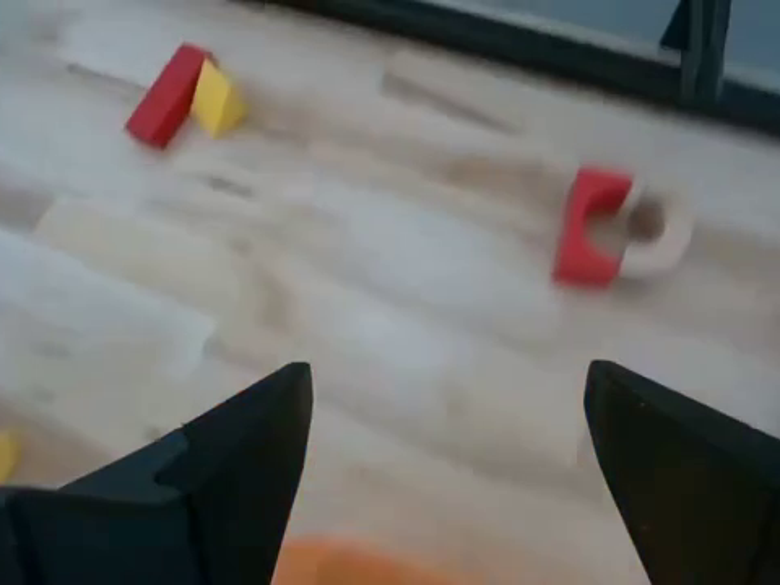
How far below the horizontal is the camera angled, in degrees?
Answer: Roughly 70 deg
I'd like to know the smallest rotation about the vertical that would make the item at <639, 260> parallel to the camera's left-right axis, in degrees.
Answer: Roughly 53 deg
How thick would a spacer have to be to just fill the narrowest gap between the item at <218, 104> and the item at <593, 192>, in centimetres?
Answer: Roughly 22cm
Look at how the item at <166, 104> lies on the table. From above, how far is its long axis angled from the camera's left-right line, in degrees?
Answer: Roughly 65 deg
